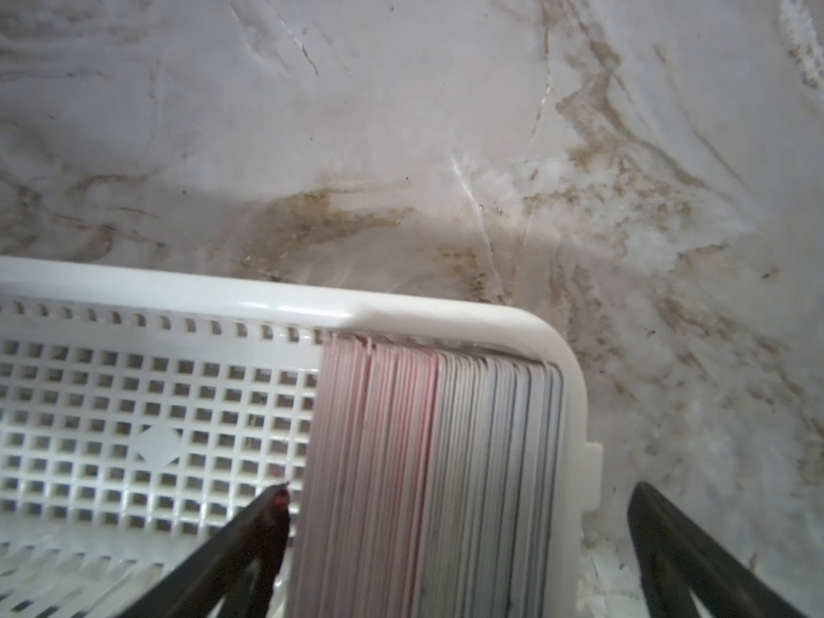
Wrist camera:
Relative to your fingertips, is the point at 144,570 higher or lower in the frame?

Lower.

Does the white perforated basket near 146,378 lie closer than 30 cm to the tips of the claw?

Yes.

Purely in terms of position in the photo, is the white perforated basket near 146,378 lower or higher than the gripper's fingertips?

Higher.

